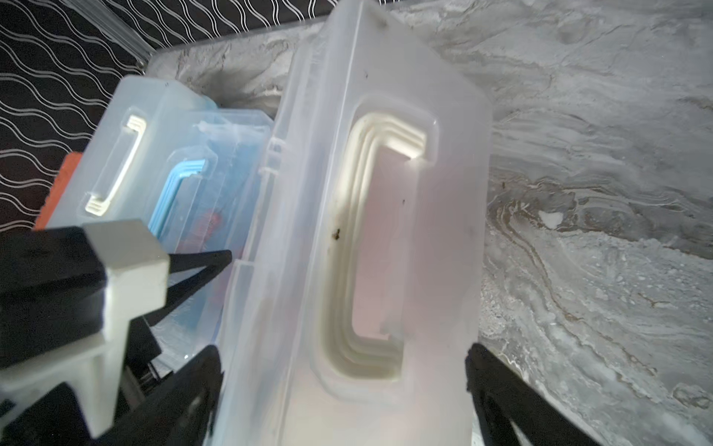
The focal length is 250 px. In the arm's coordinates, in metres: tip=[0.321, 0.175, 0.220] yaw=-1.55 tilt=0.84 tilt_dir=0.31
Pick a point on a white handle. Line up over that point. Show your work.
White handle: at (97, 205)
Spot straight below the gripper: (403, 327)
Error right in the image ≈ -0.362 m
Error up in the image ≈ 0.134 m
Image right, in the arm's axes = (cos(yaw), sin(yaw)) = (cos(-1.55), sin(-1.55)) = (0.021, -1.000)
Image up, in the arm's axes = (-sin(yaw), cos(yaw)) = (1.000, 0.021)
Move = error right · image right + error up · image up = -0.362 · (0.021, -1.000) + 0.134 · (1.000, 0.021) = (0.126, 0.365) m
Goal = tip + move = (0.321, 0.175) + (0.126, 0.365) = (0.447, 0.540) m
Length of the move = √(0.126² + 0.365²) = 0.386 m
Lined up before moving (within 0.02 m)? 0.386 ≥ 0.02, so no
